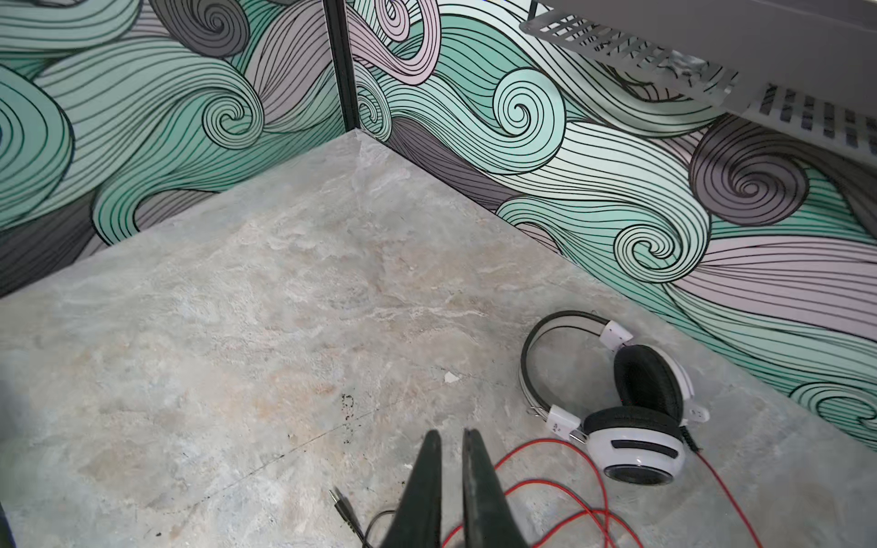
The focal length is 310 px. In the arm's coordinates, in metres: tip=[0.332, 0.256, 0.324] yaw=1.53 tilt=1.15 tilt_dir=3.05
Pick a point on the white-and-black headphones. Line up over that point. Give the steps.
White-and-black headphones: at (631, 436)
Where the gripper would land: (418, 512)
Gap right in the image ~ 0.216 m
Gap up in the image ~ 0.054 m
Image right, in the arm's axes = (cos(yaw), sin(yaw)) = (cos(1.53), sin(1.53)) = (0.041, 0.999)
Image up, in the arm's axes = (-sin(yaw), cos(yaw)) = (-0.999, 0.041)
Move = gap right * image right + gap up * image up = 0.216 * (0.041, 0.999) + 0.054 * (-0.999, 0.041) = (-0.045, 0.218) m
Target = tip + move = (0.332, 0.256) + (-0.045, 0.218) = (0.287, 0.474) m
Distance to move = sqrt((-0.045)**2 + 0.218**2) = 0.223 m
Lined up already (within 0.02 m)? 0.223 >= 0.02, so no
